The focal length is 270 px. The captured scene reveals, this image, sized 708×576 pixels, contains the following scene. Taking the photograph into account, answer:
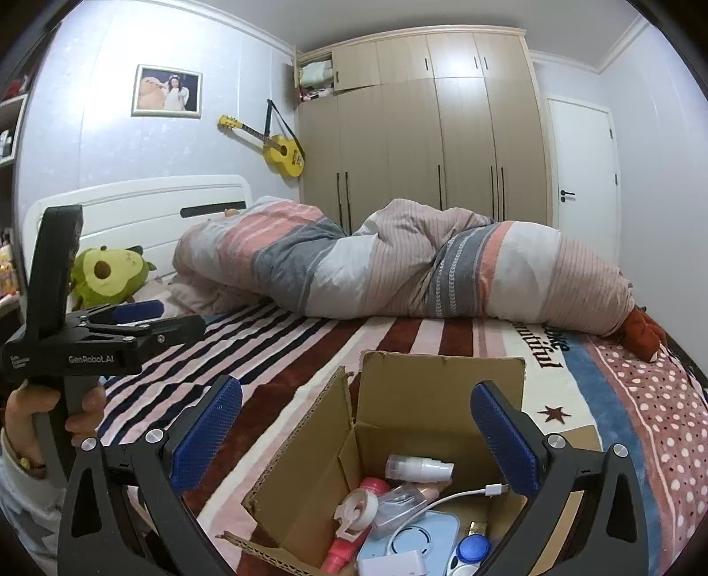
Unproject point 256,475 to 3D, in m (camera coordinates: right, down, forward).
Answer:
(-0.124, 0.223, 0.285)

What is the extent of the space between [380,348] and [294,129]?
2357 mm

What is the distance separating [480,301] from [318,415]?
55.8 centimetres

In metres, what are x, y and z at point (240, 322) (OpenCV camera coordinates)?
(-0.348, 0.062, 0.794)

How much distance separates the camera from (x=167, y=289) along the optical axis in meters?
0.876

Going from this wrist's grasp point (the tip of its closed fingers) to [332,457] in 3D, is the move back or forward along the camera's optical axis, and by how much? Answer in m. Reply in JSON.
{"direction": "forward", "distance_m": 0.061}

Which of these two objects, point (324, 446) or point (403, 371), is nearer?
point (324, 446)

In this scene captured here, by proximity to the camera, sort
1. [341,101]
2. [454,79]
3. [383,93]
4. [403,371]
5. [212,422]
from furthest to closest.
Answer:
1. [341,101]
2. [383,93]
3. [454,79]
4. [403,371]
5. [212,422]

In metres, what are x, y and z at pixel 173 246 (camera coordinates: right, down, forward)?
(-0.909, -0.283, 1.147)

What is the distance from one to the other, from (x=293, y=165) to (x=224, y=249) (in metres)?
1.709

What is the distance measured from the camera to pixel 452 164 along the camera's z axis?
5.841ft

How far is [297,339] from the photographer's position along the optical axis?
0.678m

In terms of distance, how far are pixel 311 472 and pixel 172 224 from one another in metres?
1.422

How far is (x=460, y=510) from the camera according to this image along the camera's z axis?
0.670 ft

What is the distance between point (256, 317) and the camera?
2.744 ft

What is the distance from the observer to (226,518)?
217 mm

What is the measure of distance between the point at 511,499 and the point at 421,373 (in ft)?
0.465

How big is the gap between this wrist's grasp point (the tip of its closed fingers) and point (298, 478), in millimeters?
83

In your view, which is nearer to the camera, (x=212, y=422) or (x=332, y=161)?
(x=212, y=422)

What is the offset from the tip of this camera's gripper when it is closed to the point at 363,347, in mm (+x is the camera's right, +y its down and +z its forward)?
(24, 63, 476)

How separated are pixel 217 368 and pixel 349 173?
2.018 meters

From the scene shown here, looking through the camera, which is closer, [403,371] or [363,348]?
[403,371]

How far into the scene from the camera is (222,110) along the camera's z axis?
138.2 cm

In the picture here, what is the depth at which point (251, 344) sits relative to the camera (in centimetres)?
65.4

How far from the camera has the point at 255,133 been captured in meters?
1.640

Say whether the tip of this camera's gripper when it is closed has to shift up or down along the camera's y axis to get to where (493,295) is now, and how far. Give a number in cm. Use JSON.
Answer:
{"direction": "up", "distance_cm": 5.3}

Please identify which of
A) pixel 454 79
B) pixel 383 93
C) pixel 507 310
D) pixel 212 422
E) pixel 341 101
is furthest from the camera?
pixel 341 101
